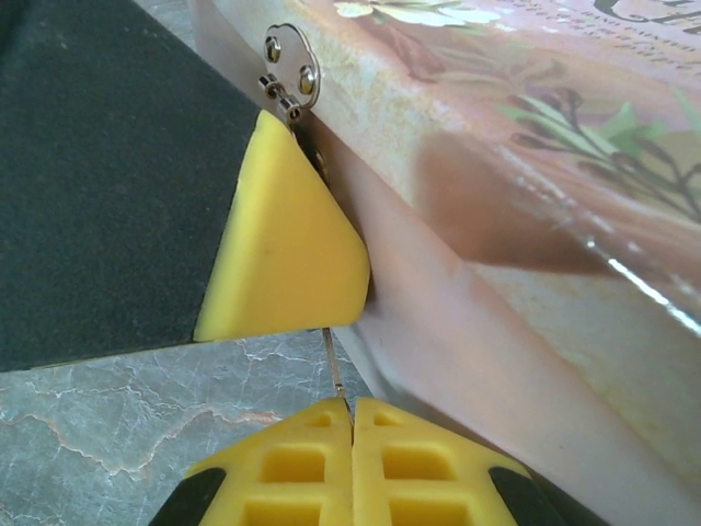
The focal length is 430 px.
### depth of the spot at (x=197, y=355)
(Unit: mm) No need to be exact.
Approximately 229 millimetres

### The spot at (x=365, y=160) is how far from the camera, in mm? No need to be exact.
Approximately 72 millimetres

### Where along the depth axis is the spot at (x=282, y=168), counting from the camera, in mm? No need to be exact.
Approximately 64 millimetres

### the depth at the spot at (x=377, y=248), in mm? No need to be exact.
Approximately 82 millimetres

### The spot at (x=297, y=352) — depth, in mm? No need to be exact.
Approximately 212 millimetres

